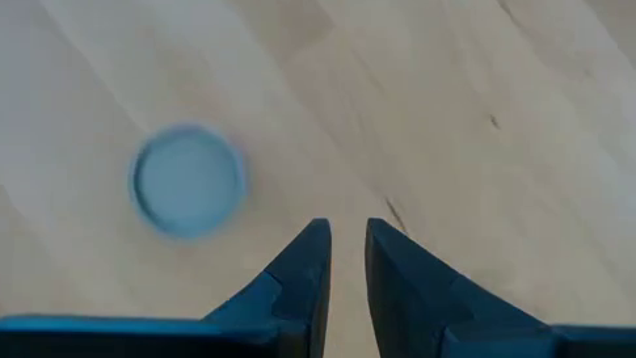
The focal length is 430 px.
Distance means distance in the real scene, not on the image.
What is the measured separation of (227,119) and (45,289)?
0.165 m

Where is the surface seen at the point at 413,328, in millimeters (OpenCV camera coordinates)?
(16, 25, 72)

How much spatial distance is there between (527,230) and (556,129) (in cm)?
7.0

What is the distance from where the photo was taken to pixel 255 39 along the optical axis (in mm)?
273

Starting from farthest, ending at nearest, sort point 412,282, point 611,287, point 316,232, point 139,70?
1. point 611,287
2. point 139,70
3. point 316,232
4. point 412,282

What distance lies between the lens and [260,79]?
0.902ft

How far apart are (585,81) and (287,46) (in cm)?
20.1

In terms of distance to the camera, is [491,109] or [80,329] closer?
[80,329]

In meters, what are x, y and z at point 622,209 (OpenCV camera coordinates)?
(0.206, 0.020, 0.292)

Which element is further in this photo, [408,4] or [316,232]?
[408,4]

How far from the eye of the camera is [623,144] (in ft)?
0.949

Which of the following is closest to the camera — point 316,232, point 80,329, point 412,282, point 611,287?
point 80,329

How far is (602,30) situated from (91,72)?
341 millimetres

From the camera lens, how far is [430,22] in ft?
0.912

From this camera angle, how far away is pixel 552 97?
28.5cm

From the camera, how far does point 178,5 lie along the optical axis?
270 millimetres

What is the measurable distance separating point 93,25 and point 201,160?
118mm

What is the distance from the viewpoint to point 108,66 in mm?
270

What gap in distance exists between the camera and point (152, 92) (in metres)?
0.272

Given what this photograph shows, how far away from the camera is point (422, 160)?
283 mm

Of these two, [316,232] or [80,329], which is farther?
[316,232]

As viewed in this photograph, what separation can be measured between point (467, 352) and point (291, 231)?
23.1 centimetres

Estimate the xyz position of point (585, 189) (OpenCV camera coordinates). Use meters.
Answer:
(0.180, 0.007, 0.290)
